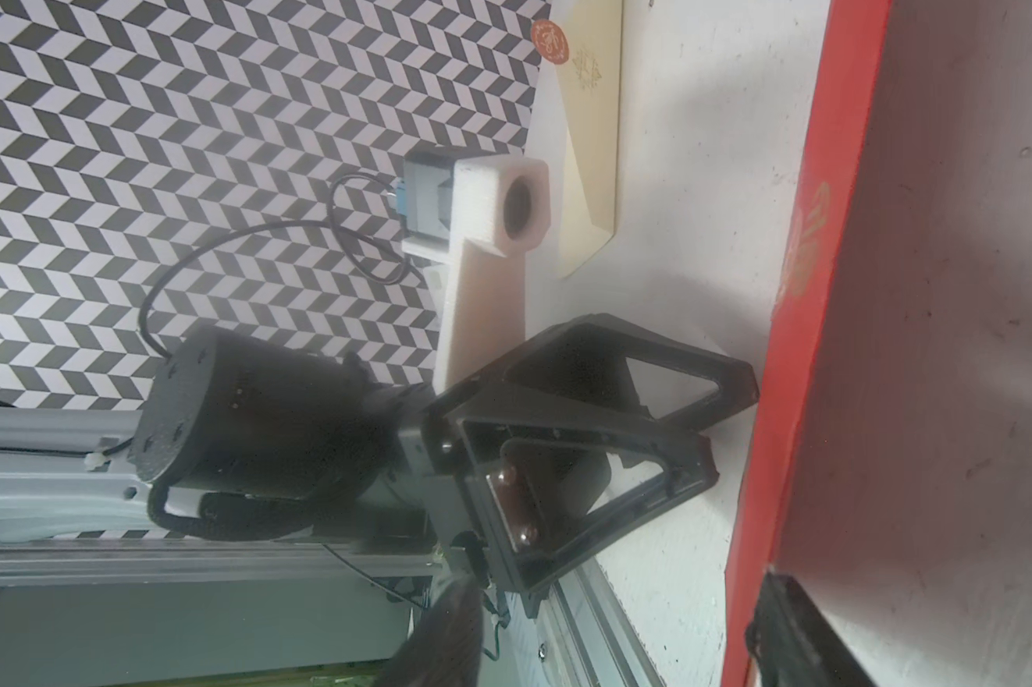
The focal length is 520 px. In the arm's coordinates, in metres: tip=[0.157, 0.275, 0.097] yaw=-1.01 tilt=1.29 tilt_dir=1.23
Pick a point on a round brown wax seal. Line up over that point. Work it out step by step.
Round brown wax seal: pixel (556, 41)
Where the gripper would land: (919, 580)
Error right in the image ≈ -0.147 m
Error up in the image ≈ 0.286 m
Image right, in the arm's axes = (cos(yaw), sin(yaw)) = (cos(-1.01), sin(-1.01)) = (0.532, -0.847)
Image up, in the arm's axes = (-sin(yaw), cos(yaw)) = (0.847, 0.532)
Move = error right × image right + error up × image up = -0.147 × (0.532, -0.847) + 0.286 × (0.847, 0.532) = (0.164, 0.277) m
New position = tip + move = (0.157, 0.275) + (0.164, 0.277) = (0.321, 0.552) m
Distance to move = √(0.164² + 0.277²) = 0.322 m
Lined up to begin with (within 0.02 m)? 0.322 ≥ 0.02, so no
